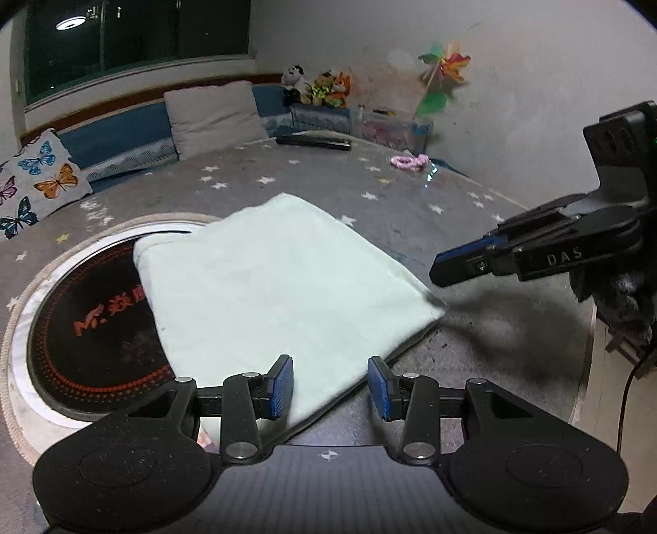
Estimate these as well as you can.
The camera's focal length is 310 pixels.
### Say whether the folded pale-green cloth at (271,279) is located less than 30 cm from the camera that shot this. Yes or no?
yes

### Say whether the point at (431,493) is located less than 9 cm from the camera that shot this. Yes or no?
yes

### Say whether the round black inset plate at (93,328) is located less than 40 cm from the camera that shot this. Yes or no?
yes

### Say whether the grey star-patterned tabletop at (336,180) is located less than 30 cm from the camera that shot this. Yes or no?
no

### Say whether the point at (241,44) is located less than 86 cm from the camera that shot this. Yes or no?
no

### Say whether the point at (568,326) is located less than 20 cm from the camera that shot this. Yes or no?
no

